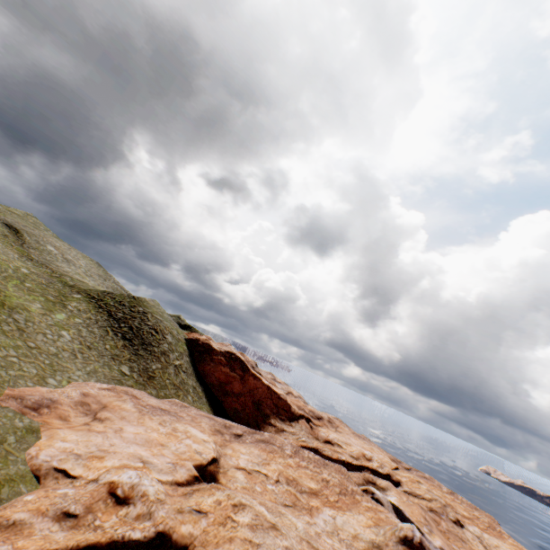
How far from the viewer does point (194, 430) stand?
28.5 meters

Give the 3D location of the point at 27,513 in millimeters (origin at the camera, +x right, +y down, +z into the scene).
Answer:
(-11676, 11294, 13750)

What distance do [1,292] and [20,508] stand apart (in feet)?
84.4

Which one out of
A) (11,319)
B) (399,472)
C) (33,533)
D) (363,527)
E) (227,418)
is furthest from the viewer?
(399,472)

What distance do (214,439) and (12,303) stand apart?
25.6m

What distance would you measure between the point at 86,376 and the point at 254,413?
26.3 meters

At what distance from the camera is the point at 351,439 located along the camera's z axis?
5846 centimetres

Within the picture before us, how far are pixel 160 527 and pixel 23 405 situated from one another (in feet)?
44.3

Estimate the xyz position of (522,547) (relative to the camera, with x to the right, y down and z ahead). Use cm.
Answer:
(4365, 4815, 4984)

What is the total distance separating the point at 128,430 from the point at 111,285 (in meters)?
57.3

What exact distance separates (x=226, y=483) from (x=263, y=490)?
173 inches

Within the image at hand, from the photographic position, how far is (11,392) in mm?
20638

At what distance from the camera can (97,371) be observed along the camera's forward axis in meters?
31.3

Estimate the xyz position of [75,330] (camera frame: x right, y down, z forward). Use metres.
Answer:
(-23.69, 6.63, 34.51)

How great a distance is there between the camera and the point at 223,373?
49023mm

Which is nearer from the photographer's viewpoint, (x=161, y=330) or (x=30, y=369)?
(x=30, y=369)

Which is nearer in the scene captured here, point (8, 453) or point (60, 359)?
point (8, 453)

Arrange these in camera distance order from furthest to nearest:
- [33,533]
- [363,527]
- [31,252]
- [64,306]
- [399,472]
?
[31,252], [399,472], [64,306], [363,527], [33,533]

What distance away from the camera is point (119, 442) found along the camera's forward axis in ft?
71.4

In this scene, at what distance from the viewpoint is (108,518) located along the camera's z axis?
48.6ft

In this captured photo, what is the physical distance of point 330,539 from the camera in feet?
75.0

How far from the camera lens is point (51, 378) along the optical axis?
83.1 ft

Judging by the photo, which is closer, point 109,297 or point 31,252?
point 109,297
